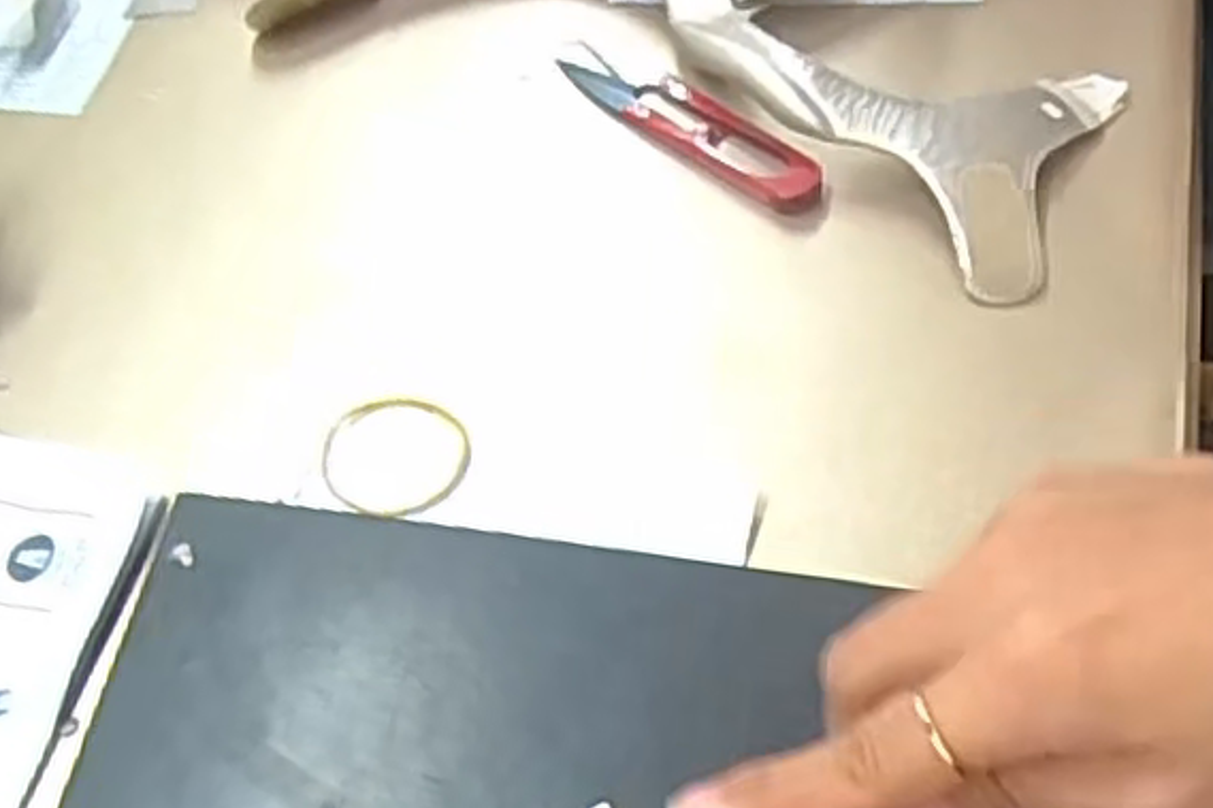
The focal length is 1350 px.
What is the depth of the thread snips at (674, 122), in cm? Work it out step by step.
Opposite edges: (557, 57), (818, 207)
Real size ~ 10.8 cm
Size in pixels = sqrt((818 - 557)**2 + (207 - 57)**2) = 301 px
Distance = focal length * real size / size in pixels = 1350 * 10.8 / 301 = 48.4 cm
